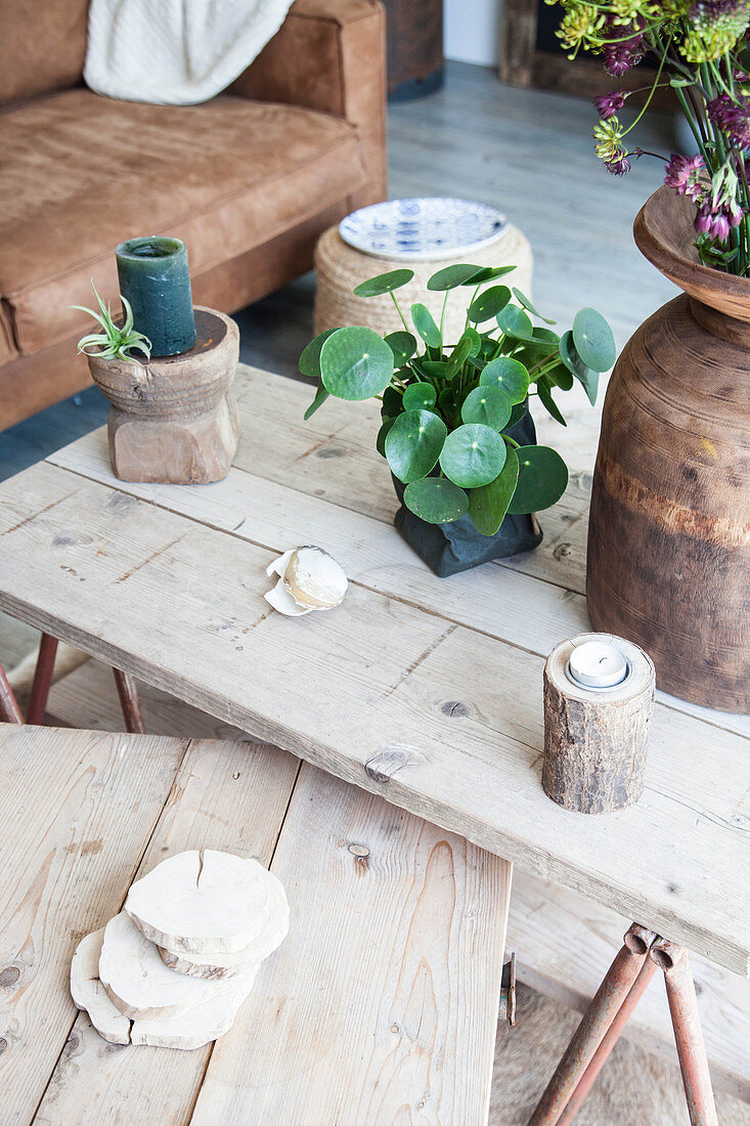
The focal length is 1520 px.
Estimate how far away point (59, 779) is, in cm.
115.9
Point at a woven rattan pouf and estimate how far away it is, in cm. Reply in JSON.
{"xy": [383, 308], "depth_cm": 206.3}
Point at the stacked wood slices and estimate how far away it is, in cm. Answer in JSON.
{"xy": [180, 950], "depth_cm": 99.6}
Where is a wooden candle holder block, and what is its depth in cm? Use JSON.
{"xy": [596, 731], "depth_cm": 99.8}
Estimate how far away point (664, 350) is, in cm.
104.4
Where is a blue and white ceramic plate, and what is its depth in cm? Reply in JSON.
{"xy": [423, 227], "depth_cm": 214.4}
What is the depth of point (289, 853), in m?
1.10
